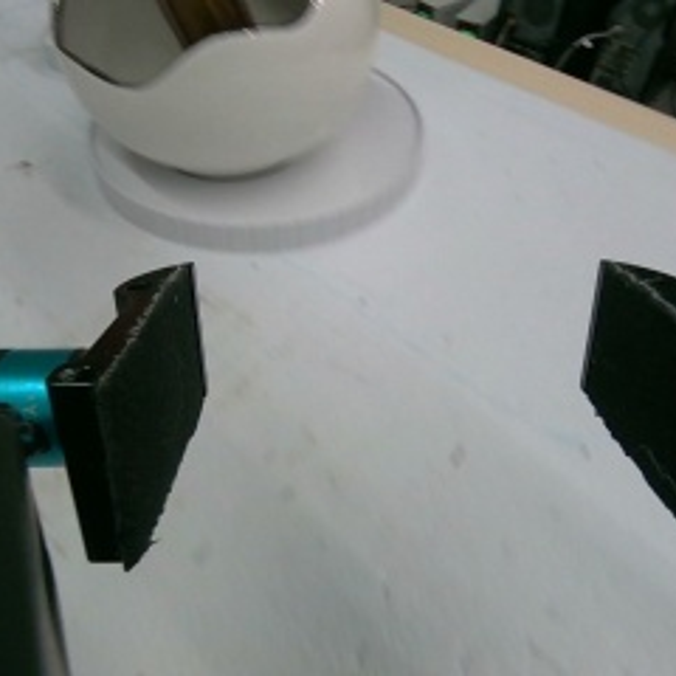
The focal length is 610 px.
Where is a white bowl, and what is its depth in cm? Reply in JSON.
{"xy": [249, 97], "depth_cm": 22.2}
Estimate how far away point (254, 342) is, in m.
0.23
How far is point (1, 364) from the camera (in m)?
0.08
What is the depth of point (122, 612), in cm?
17.1
